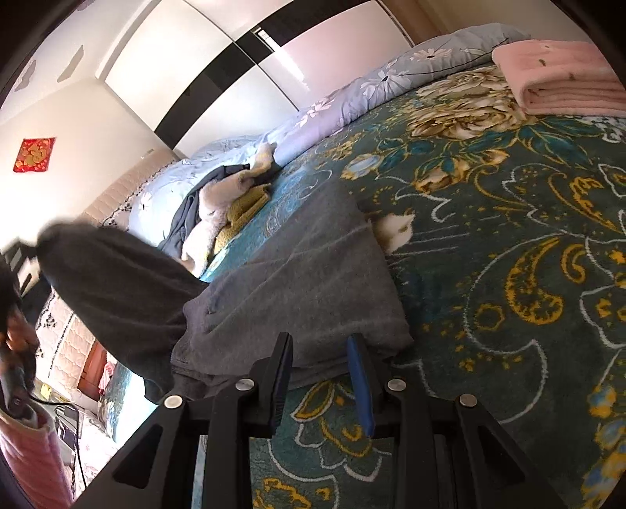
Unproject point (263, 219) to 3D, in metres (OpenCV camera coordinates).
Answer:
(-0.106, -0.108, 0.453)

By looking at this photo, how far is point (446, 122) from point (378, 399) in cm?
36.2

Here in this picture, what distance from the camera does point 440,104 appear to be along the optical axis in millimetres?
312

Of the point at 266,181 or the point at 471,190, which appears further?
the point at 266,181

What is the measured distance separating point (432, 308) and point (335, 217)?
11.3 cm

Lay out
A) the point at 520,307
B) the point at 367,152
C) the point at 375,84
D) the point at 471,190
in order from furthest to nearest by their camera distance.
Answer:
the point at 375,84
the point at 367,152
the point at 471,190
the point at 520,307

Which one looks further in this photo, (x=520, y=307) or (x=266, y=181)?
(x=266, y=181)

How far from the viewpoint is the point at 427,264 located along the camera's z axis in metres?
0.16

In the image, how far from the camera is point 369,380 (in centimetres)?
7.9

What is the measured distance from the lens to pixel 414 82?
16.81 inches

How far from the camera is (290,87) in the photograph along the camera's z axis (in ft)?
4.42

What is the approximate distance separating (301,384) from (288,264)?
9.2cm

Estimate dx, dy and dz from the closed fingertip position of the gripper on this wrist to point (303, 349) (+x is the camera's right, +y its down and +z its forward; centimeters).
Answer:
(-1.0, 0.9, 1.2)

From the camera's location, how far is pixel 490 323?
104 millimetres

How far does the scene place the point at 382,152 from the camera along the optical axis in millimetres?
312

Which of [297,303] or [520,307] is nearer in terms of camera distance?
[520,307]

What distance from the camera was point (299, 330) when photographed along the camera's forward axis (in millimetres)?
152

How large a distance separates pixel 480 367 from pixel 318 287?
0.377 feet

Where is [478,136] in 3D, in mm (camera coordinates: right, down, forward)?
(186, -161, 198)

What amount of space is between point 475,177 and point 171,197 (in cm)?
108.9

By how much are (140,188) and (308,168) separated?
139.0 cm

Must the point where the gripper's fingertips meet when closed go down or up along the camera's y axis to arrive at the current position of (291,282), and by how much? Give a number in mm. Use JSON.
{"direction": "up", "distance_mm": 31}

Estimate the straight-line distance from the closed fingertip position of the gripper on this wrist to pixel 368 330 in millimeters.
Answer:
28

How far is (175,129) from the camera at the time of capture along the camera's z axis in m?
1.51

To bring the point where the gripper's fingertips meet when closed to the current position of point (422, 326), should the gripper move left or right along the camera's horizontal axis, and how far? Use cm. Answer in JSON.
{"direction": "right", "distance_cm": 6.2}

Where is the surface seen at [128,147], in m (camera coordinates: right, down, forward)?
(-1.485, -0.999, 1.251)

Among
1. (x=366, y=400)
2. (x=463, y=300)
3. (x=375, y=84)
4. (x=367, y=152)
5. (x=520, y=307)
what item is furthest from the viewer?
(x=375, y=84)
